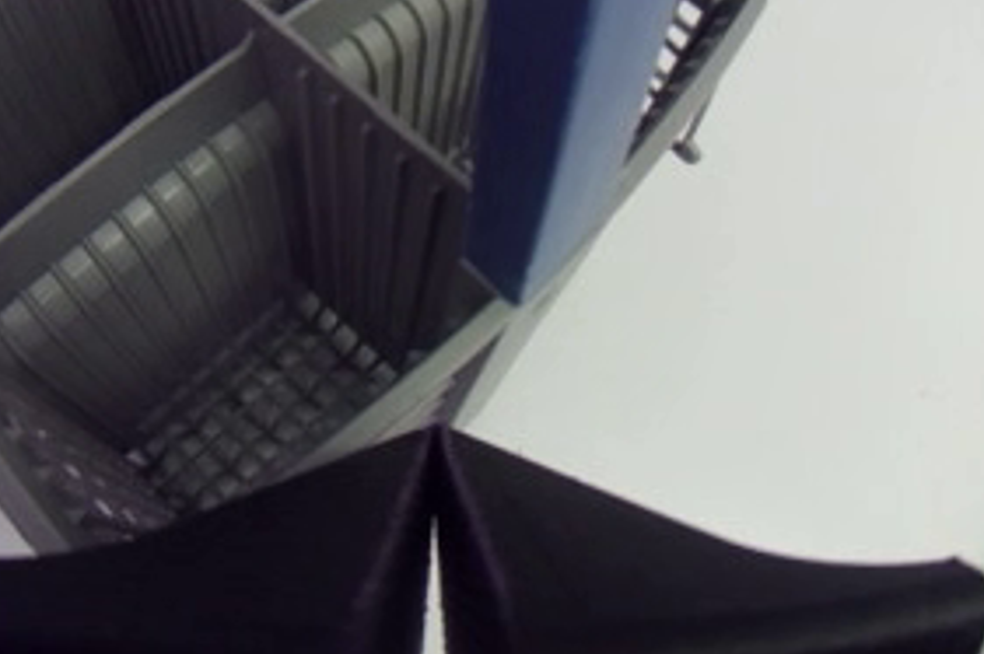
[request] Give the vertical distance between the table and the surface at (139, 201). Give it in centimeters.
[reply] 9.1 cm
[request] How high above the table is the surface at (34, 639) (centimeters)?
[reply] 17.3 cm
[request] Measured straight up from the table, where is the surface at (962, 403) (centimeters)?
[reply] 0.0 cm
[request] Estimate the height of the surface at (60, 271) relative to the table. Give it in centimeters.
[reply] 9.0 cm
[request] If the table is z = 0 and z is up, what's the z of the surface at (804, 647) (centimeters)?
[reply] 17.7 cm
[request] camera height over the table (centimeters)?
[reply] 21.6 cm
